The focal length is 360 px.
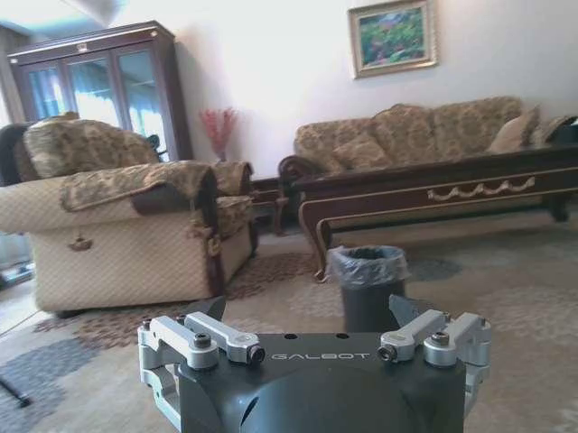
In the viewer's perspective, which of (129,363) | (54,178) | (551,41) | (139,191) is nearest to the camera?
(129,363)

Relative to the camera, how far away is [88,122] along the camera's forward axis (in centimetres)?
184.2

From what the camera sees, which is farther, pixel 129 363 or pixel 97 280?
pixel 97 280

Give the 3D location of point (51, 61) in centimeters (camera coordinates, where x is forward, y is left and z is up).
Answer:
(339.0, 230.5, 155.1)

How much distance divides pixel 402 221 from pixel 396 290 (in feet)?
5.937

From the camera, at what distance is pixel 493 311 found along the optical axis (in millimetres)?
1213

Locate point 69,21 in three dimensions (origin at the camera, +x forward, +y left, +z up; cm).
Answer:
(347.0, 218.9, 198.7)

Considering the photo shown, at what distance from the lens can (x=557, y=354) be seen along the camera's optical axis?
0.933 meters

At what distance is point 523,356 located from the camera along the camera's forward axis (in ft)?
3.081

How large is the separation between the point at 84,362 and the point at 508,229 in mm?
2368

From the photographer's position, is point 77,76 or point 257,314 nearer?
point 257,314

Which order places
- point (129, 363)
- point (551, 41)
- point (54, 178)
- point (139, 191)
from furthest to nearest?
point (551, 41) → point (54, 178) → point (139, 191) → point (129, 363)

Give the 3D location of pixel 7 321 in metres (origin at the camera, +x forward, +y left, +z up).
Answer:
(1.802, 1.448, -0.506)

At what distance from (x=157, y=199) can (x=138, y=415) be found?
780 millimetres

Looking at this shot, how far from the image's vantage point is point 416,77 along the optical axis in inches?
135.99

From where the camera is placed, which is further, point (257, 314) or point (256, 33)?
point (256, 33)

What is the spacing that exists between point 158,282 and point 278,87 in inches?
103.78

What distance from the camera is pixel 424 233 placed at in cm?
245.8

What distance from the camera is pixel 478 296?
1352mm

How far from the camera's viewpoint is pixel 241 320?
1439 millimetres

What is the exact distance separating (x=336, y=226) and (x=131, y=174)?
64.29 inches

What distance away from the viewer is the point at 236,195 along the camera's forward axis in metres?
2.239

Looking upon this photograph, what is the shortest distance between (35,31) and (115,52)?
105.9 cm
